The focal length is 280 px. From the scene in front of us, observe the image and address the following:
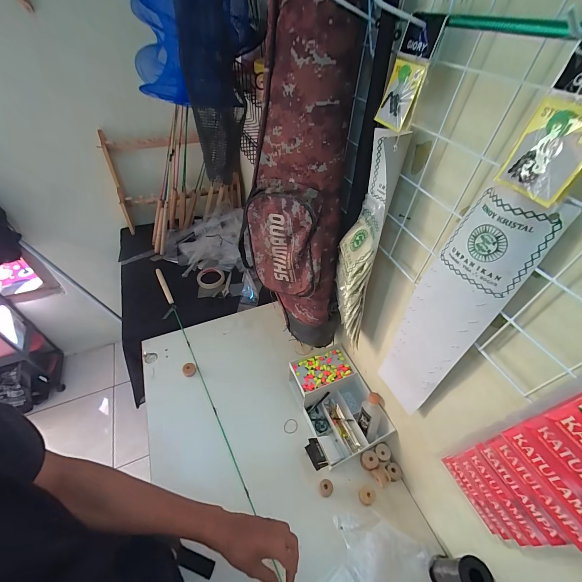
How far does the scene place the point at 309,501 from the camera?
0.57m

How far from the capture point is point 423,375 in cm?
41.8

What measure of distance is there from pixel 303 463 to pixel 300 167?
1.977 ft

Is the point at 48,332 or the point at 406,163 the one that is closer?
the point at 406,163

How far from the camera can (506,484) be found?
320 mm

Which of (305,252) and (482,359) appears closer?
(482,359)

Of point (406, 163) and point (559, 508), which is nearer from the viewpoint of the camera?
point (559, 508)

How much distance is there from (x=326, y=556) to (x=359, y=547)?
6.3 cm

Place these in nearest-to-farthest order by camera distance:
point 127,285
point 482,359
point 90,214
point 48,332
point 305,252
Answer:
point 482,359 → point 305,252 → point 127,285 → point 90,214 → point 48,332

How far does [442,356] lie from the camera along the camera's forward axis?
0.37m

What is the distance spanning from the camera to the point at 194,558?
490 mm

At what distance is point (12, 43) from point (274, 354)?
118.1cm

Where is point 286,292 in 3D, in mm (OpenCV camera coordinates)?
(-10, 3, 583)

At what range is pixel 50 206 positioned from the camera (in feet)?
3.41

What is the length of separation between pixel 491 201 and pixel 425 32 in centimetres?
18.4

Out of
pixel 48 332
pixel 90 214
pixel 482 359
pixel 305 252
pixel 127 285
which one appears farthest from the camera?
pixel 48 332

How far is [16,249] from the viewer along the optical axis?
95.3 cm

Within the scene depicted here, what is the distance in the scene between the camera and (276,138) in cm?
43.7

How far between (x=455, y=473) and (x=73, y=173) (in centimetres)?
137.0

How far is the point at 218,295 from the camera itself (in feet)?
3.00

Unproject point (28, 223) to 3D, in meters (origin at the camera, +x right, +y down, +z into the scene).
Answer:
(-1.019, -0.262, 1.052)

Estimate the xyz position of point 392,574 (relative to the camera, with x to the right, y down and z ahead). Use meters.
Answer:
(0.181, 0.507, 0.499)

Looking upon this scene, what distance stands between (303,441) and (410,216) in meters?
0.54
